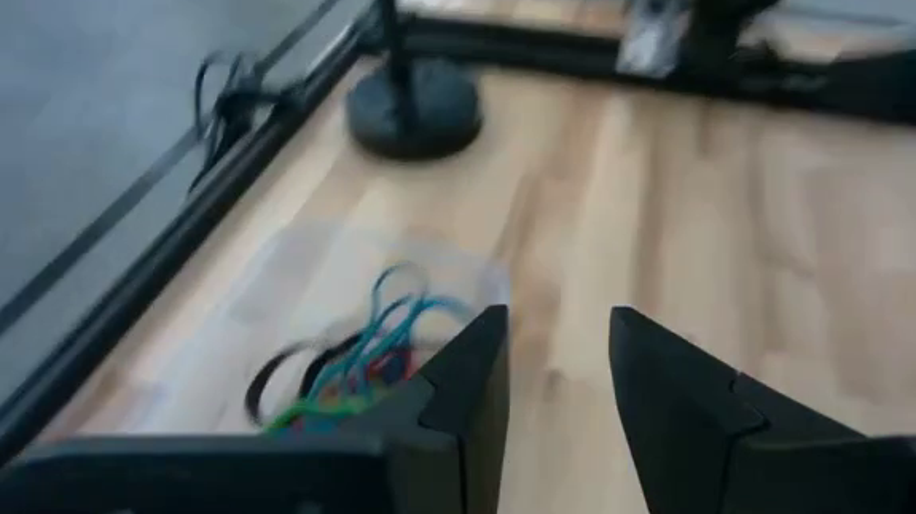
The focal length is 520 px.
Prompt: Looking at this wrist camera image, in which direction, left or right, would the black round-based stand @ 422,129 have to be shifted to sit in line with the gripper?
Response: Right

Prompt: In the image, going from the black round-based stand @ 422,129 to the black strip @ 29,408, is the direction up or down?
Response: Down

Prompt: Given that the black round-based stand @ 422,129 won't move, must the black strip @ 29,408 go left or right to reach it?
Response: Right

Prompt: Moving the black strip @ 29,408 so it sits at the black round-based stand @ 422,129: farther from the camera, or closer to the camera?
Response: Farther

